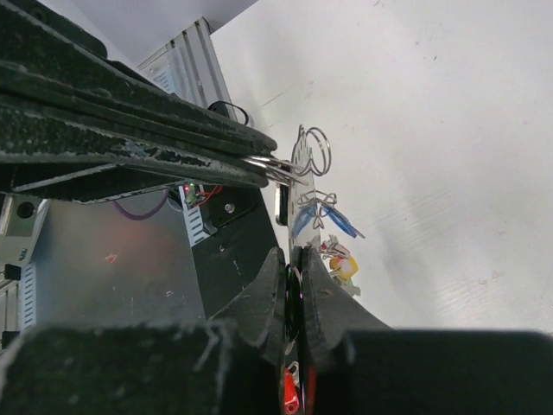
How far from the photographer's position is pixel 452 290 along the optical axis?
355 millimetres

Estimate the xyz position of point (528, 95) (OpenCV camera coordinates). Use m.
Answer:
(0.266, -0.118, 0.376)

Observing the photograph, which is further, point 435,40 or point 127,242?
point 127,242

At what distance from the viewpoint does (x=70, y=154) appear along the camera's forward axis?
0.09 metres

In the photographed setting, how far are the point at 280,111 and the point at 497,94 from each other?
0.27 meters

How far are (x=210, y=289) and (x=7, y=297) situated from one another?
1.481 feet

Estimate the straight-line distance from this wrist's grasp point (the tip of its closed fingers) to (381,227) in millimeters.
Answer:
282

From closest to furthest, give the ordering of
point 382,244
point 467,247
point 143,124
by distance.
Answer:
1. point 143,124
2. point 467,247
3. point 382,244

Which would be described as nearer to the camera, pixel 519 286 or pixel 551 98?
pixel 519 286

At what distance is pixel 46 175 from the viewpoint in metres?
0.13

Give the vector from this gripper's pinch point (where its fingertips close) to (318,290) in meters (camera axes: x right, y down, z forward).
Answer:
(0.003, 0.003, -0.052)

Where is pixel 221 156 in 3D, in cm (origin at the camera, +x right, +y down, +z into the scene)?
(-1.5, -1.4, 10.3)

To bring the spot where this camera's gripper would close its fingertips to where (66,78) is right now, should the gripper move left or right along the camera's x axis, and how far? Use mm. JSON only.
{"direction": "left", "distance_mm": 55}

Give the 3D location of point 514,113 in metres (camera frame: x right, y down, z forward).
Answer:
(0.251, -0.099, 0.377)

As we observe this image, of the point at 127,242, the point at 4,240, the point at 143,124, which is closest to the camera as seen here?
the point at 143,124

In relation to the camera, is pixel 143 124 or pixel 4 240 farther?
pixel 4 240

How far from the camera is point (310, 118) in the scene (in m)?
0.50

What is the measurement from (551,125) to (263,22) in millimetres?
442

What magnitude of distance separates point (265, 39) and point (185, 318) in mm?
433

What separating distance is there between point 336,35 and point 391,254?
0.32m

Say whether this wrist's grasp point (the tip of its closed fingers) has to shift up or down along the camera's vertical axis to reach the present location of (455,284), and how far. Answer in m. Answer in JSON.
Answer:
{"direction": "down", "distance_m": 0.057}

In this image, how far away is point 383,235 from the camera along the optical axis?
0.41 m

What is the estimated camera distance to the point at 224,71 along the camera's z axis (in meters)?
0.61

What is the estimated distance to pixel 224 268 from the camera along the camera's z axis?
491 mm

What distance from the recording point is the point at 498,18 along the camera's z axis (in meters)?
0.42

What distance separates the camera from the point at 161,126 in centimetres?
9.4

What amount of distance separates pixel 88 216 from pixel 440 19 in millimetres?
617
